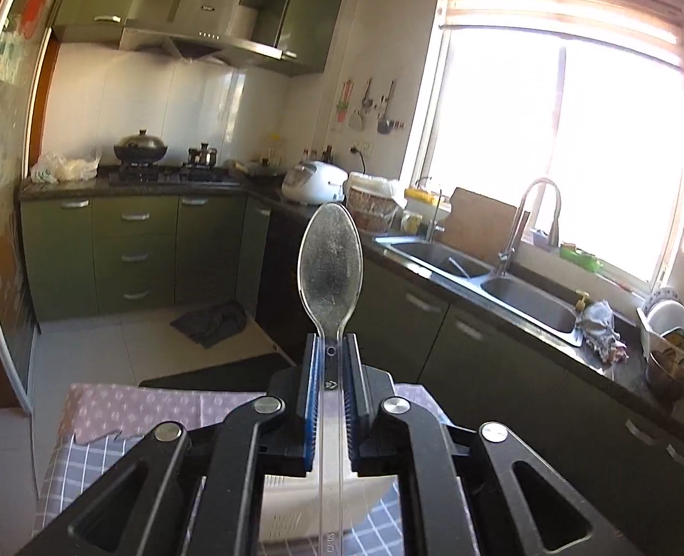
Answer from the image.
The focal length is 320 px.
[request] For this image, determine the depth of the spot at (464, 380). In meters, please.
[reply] Depth: 0.856 m.
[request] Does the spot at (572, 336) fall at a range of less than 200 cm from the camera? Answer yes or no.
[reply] Yes.
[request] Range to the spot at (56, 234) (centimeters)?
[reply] The depth is 103.9 cm.
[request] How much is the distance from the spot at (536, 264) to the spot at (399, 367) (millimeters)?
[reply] About 731 mm.
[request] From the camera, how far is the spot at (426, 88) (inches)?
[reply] Estimated at 57.4 in.
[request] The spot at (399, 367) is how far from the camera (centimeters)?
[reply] About 103.9 cm from the camera.
